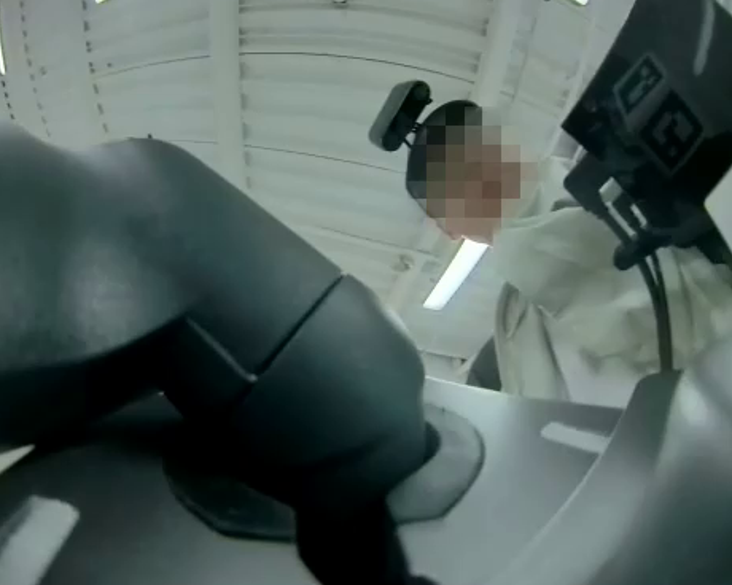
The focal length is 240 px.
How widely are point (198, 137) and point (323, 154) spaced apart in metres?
1.134

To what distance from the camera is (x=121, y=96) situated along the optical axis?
1.012 m

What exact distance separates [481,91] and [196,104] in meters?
2.056

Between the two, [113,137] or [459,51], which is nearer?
[459,51]

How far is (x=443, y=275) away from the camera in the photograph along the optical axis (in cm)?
198.5

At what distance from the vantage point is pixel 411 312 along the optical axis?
280.6 centimetres

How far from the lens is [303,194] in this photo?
184.5 cm

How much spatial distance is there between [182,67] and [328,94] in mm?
1210

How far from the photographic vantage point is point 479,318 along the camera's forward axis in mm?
2770

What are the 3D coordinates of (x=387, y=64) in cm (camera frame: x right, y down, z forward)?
(20.4, -135.1, 108.2)

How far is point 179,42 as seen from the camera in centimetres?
80.9

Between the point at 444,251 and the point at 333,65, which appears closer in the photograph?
the point at 333,65

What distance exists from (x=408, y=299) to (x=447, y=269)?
0.785 m

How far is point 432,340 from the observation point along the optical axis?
3178 mm

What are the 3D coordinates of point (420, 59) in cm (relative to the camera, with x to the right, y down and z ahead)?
(40.8, -134.8, 105.0)

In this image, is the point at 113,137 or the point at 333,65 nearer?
the point at 333,65

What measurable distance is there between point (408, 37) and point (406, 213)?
125.0 centimetres

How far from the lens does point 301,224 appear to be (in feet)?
6.832

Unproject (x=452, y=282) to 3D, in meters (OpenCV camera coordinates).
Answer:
(0.723, -0.074, 2.024)

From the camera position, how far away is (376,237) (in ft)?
6.915

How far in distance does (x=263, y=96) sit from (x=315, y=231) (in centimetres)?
122.1
